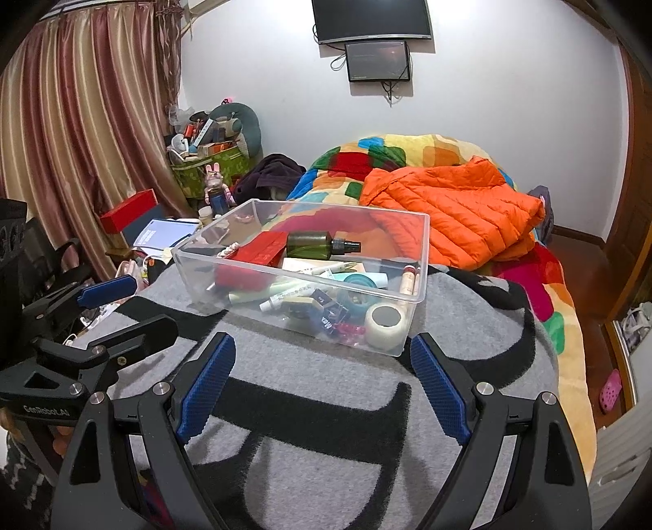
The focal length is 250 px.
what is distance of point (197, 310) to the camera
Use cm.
27.3 cm

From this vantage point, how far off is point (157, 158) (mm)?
1466 mm

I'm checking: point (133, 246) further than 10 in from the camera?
yes

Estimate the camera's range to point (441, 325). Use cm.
22.9 cm

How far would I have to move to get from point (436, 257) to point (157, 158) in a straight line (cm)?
194.8 cm

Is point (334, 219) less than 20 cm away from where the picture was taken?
no

